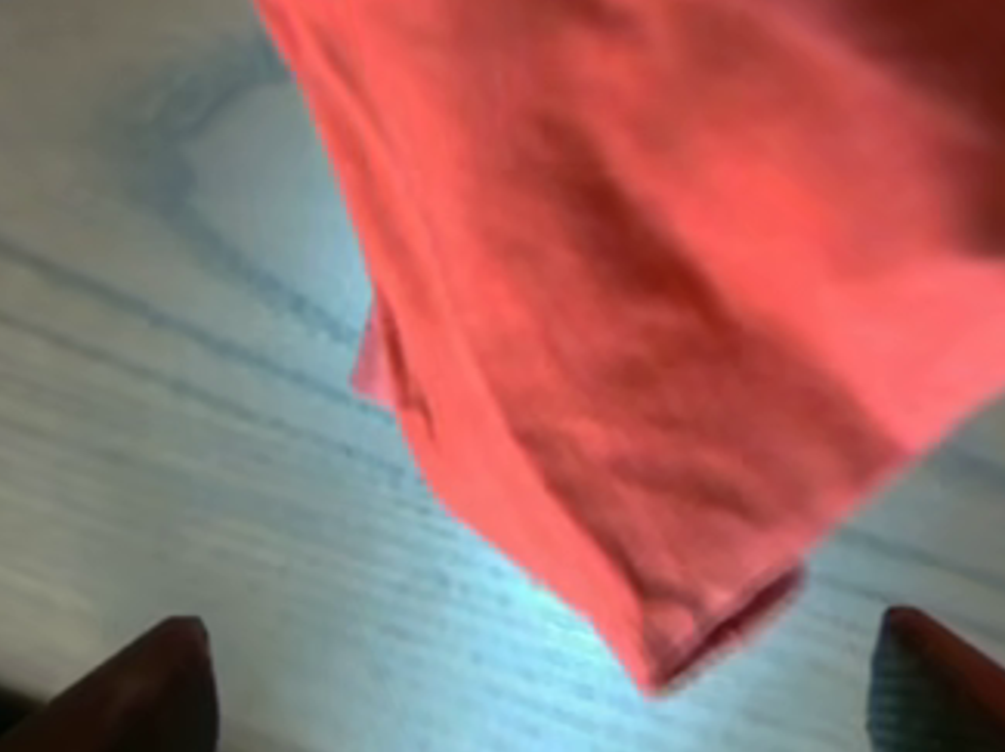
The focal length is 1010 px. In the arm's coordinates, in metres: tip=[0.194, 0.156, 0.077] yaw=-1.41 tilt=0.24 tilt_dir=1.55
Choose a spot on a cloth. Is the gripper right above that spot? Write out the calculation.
Cloth: pixel (842, 82)
Going straight down, the gripper lands at: (647, 361)
Offset right in the picture ≈ 0.026 m
Offset up in the picture ≈ 0.045 m
Picture right, in the arm's axes = (cos(yaw), sin(yaw)) = (cos(-1.41), sin(-1.41)) = (0.160, -0.987)
Picture up, in the arm's axes = (-sin(yaw), cos(yaw)) = (0.987, 0.160)
Move = offset right * picture right + offset up * picture up = 0.026 * (0.160, -0.987) + 0.045 * (0.987, 0.160) = (0.049, -0.018) m
Target = tip + move = (0.194, 0.156) + (0.049, -0.018) = (0.243, 0.138) m
Length of the move = sqrt(0.049^2 + (-0.018)^2) = 0.052 m
Lined up (within 0.02 m)? 0.052 >= 0.02, so no
